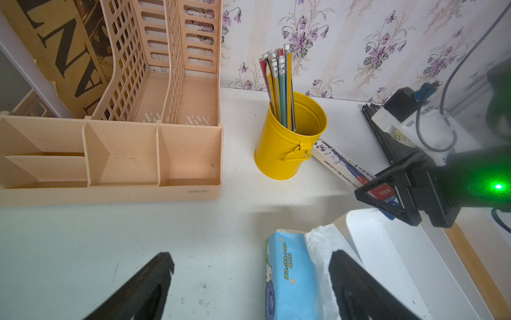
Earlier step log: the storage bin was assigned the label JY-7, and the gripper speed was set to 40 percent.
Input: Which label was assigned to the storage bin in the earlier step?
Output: The storage bin was assigned the label JY-7.
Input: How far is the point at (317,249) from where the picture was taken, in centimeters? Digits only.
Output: 19.5
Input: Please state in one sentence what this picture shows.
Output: The picture shows a pale tabletop holding a yellow container of pencils, beige plastic organisers and a blue package, with black robotic grippers in view.
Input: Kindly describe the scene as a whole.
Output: A pale work surface stands against a wall covered in floral wallpaper. Beige organisers occupy the left side, a yellow container of pencils stands near the back, and a blue package lies towards the front beside a white tray. Dark gripper fingers appear at the lower edge, and another black robotic gripper with a green light reaches in from the right.
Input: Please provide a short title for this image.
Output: Robotic Grippers at a Stationery Table
